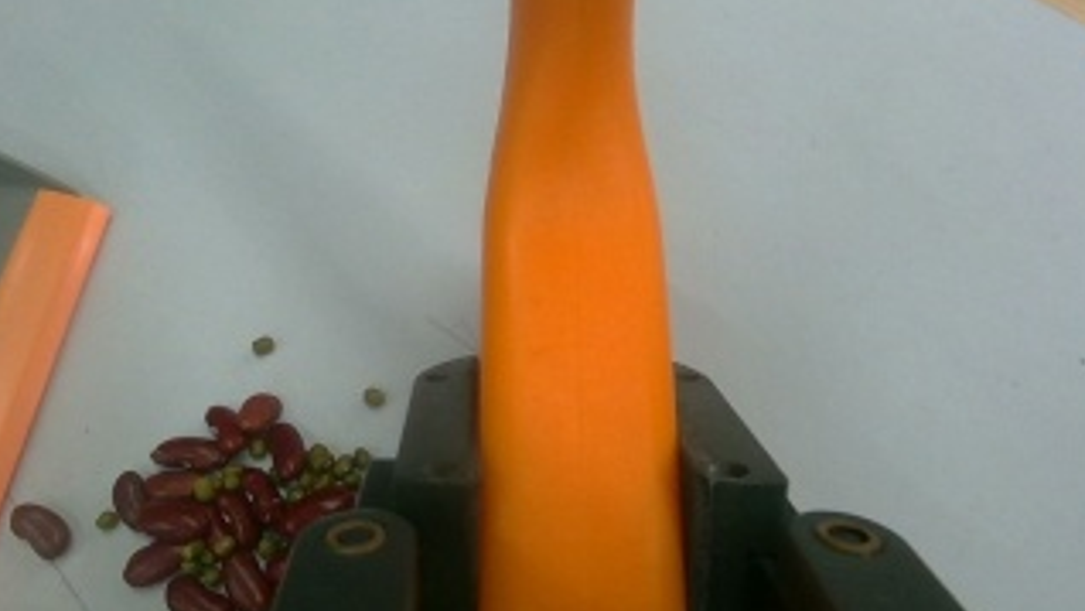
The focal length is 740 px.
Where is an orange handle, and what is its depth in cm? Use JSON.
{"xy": [585, 609], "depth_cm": 7.7}
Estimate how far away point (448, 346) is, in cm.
17.8
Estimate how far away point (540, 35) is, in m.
0.103
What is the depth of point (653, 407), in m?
0.086
